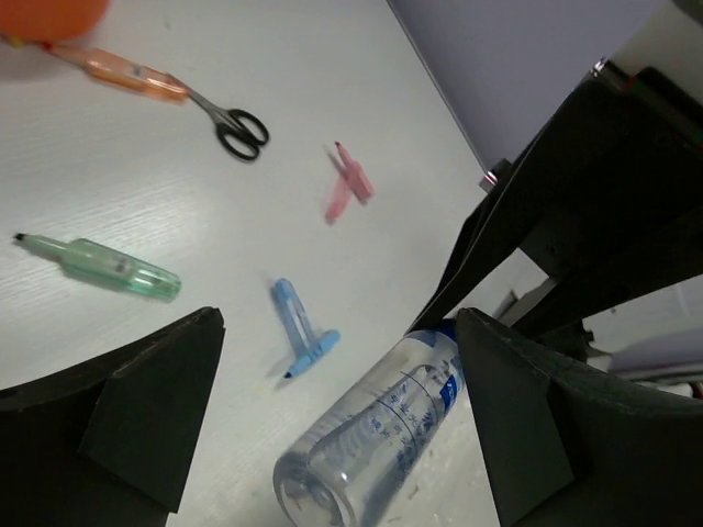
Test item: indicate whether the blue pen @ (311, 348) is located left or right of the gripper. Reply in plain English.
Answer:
Relative to my fingers, the blue pen @ (311, 348) is on my left.
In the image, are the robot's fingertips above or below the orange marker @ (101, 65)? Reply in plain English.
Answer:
In the image, the robot's fingertips are below the orange marker @ (101, 65).
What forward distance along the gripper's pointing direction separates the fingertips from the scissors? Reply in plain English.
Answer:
The axial distance from the jaws to the scissors is 32.8 cm.
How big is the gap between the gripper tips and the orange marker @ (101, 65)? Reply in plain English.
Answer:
Measured at the fingertips, my distance to the orange marker @ (101, 65) is 36.3 cm.
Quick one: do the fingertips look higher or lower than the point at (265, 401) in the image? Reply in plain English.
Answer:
In the image, the fingertips appear higher than the point at (265, 401).
